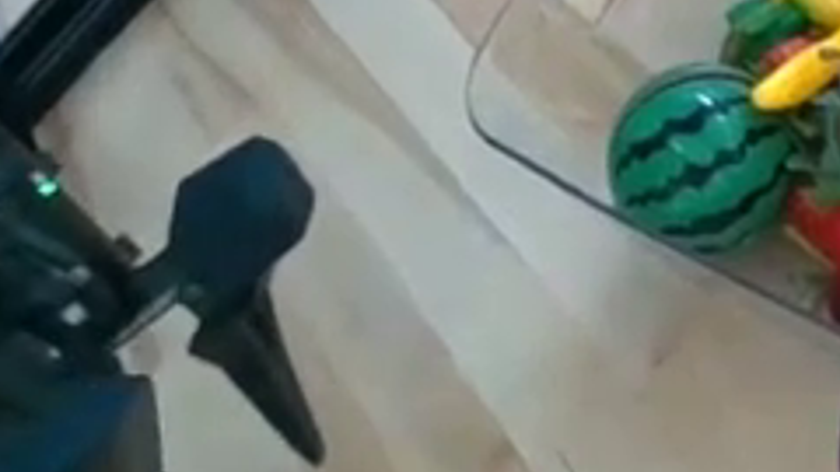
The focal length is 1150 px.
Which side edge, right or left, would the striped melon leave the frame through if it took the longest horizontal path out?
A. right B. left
B
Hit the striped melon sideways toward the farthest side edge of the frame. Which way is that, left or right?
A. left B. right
A
